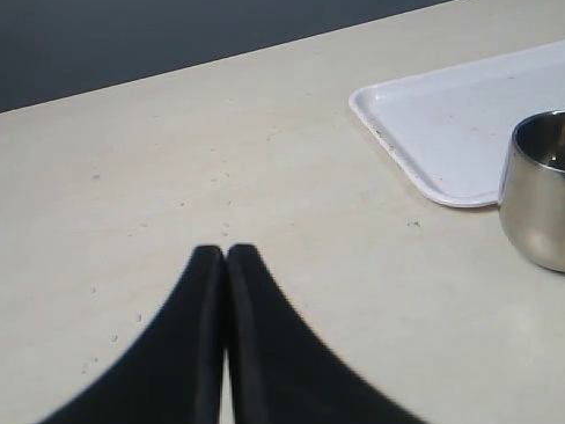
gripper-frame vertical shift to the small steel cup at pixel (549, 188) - 6.9 cm down
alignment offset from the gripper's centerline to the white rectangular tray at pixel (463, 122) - 21.5 cm to the right and 9.4 cm down
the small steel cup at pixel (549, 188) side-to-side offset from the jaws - 18.5 cm to the right
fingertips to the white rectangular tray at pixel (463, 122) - 44.4 cm
